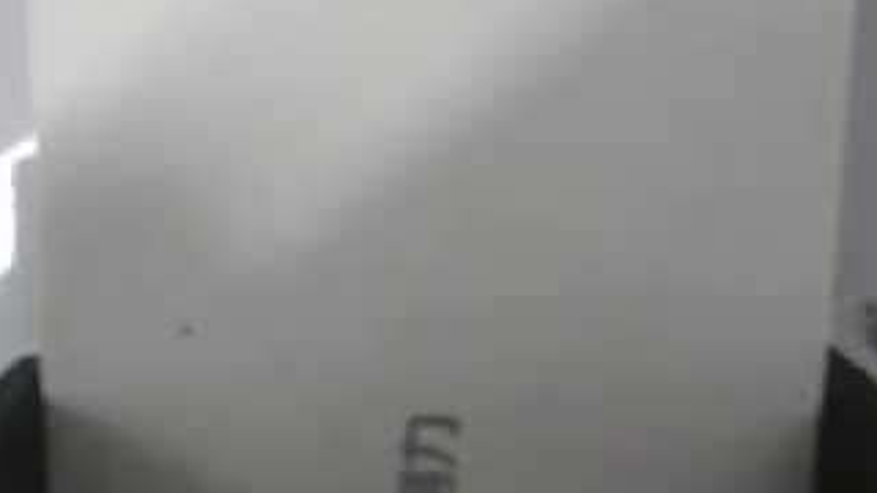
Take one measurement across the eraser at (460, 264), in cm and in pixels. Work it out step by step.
Actual span ≈ 6.0 cm
Opposite edges: (42, 264), (831, 264)
Apparent span = 831 - 42 = 789 px
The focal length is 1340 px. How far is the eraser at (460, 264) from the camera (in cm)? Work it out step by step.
Distance from the camera = focal length × actual span / apparent span = 1340 × 6.0 / 789 = 10.2 cm
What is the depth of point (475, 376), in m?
0.103
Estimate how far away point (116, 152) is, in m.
0.102
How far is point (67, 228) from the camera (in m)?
0.103
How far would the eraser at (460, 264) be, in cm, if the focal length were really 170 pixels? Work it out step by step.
Distance from the camera = focal length × actual span / apparent span = 170 × 6.0 / 789 = 1.3 cm
